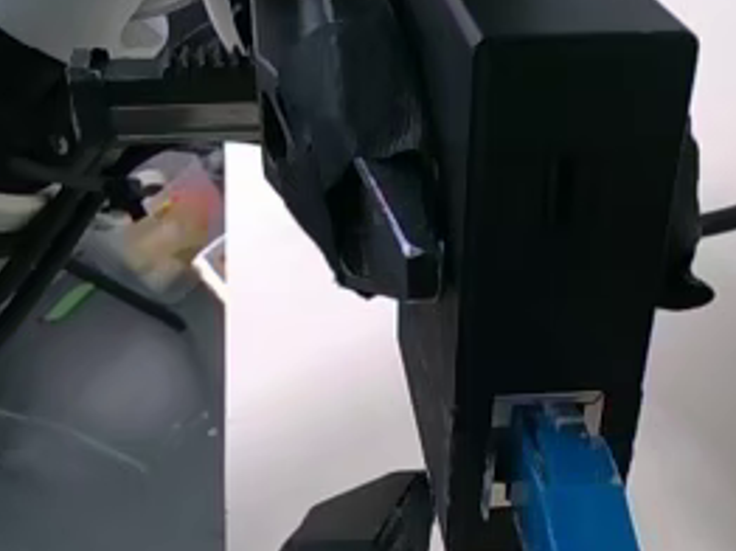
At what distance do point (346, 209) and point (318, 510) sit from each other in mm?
38

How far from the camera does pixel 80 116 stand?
168 millimetres

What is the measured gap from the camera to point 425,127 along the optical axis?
11.0cm

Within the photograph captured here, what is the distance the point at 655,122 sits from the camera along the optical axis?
0.097m

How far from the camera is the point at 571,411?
0.361 ft

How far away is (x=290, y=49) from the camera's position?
0.126 metres

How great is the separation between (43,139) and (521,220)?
0.597 ft

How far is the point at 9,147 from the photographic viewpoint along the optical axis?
0.846ft

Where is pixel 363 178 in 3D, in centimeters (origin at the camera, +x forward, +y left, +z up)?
(11.0, 0.0, 0.9)

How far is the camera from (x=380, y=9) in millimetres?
123

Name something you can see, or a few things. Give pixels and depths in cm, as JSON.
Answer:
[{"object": "plug", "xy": [580, 535], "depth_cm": 9.6}, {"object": "box", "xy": [552, 209], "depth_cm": 9.9}]

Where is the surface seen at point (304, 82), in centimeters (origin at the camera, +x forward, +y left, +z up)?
(12.1, 0.6, 2.0)

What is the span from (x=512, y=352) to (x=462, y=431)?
0.41 inches

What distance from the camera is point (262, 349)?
1.482ft
